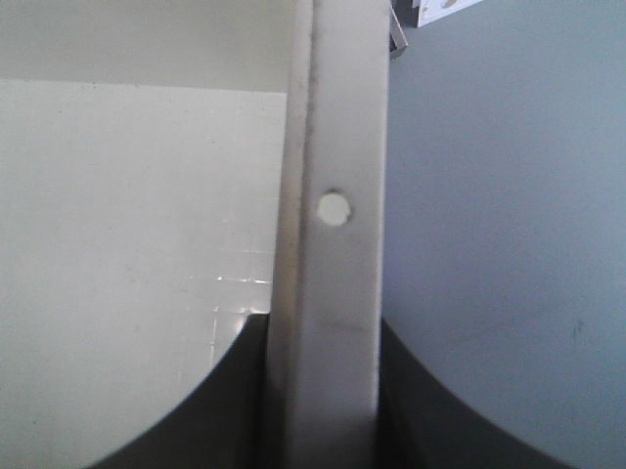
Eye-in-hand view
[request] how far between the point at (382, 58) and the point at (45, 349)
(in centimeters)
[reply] 36cm
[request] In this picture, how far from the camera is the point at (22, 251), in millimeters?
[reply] 396mm
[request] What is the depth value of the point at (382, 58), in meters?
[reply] 0.08m
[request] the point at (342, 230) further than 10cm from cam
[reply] no
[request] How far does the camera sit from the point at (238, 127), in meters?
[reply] 0.41m
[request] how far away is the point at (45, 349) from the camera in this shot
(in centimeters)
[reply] 35cm
